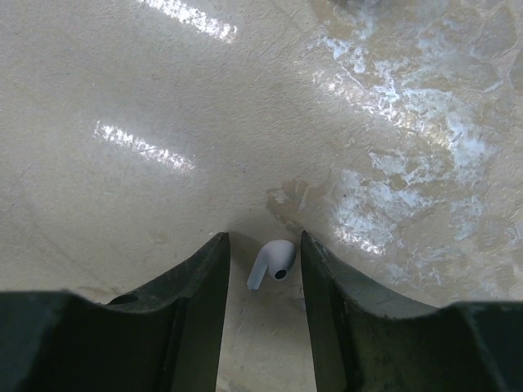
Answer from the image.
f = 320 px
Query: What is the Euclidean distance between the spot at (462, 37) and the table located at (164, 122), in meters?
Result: 0.126 m.
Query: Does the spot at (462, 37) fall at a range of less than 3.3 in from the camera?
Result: No.
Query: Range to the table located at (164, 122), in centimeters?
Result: 13.9 cm.
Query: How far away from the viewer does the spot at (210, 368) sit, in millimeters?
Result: 97 mm.
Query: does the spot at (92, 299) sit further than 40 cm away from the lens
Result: No.
